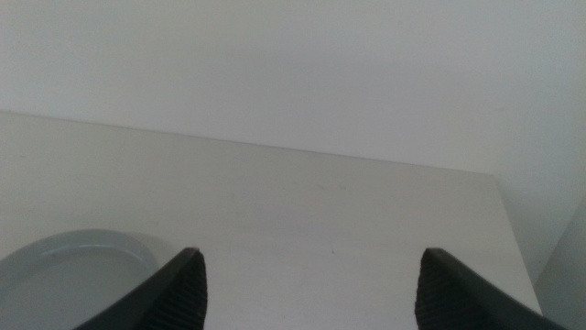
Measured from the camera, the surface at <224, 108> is 669mm away.
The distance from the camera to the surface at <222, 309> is 427mm.
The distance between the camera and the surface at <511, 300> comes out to 87mm.
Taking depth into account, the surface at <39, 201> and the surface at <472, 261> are 559mm apart.
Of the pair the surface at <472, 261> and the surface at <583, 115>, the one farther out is the surface at <583, 115>.
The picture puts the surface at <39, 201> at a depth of 560mm.
